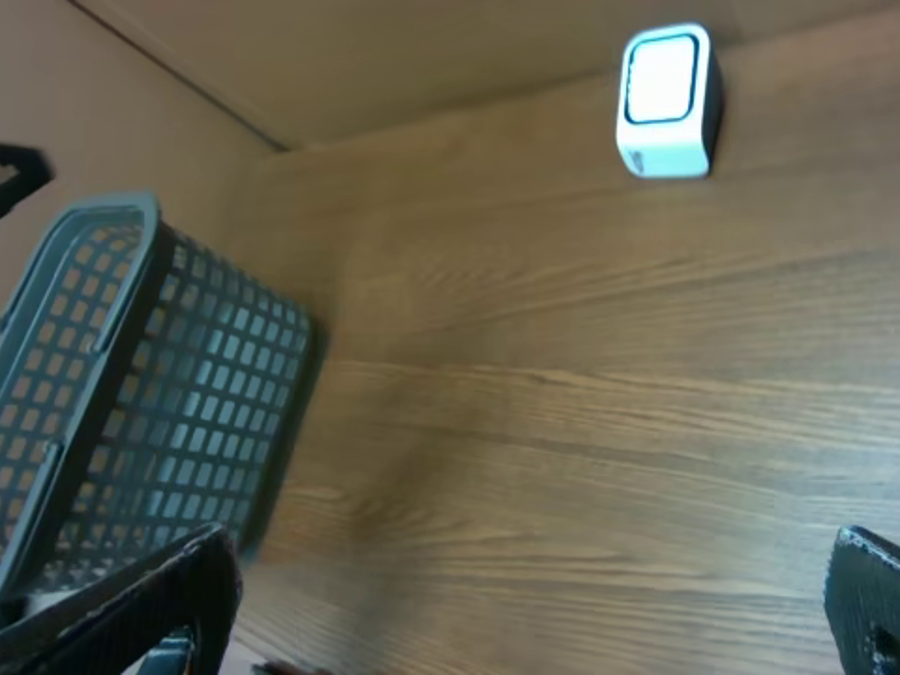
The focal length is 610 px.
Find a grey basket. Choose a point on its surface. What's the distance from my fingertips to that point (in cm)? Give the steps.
Where the fingertips would meet: at (527, 558), depth: about 9.5 cm
Grey basket: at (124, 420), depth: about 59.6 cm
Forward = object depth - fingertip depth = 59.6 - 9.5 = 50.1 cm
Right of the fingertips: about -39.9 cm
Down from the fingertips: about 5.0 cm
Total distance = sqrt(forward^2 + right^2 + down^2) = sqrt(50.1^2 + (-39.9)^2 + 5.0^2) = 64.2 cm
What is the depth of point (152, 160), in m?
0.985
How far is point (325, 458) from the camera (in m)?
0.764
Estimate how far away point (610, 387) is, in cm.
59.2
